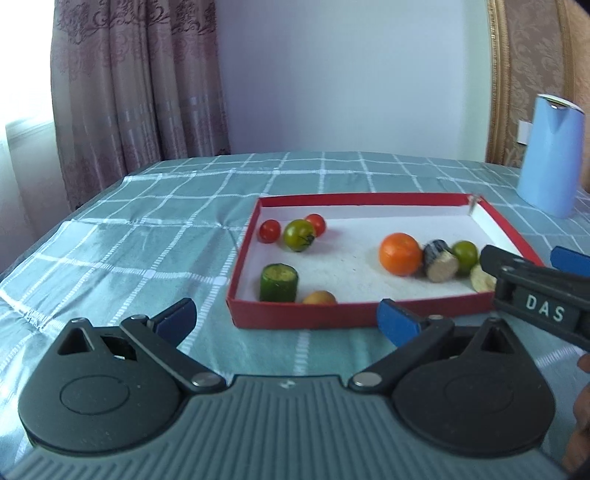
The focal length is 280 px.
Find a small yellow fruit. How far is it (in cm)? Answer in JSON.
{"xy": [319, 297], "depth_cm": 20.6}
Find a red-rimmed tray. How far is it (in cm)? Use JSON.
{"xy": [302, 316], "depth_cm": 19.6}
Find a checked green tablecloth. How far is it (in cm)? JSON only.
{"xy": [148, 236], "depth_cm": 34.8}
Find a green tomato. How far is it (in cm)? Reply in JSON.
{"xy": [299, 235], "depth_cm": 28.4}
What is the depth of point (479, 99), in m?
0.796
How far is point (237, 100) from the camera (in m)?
1.226
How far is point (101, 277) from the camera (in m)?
0.273
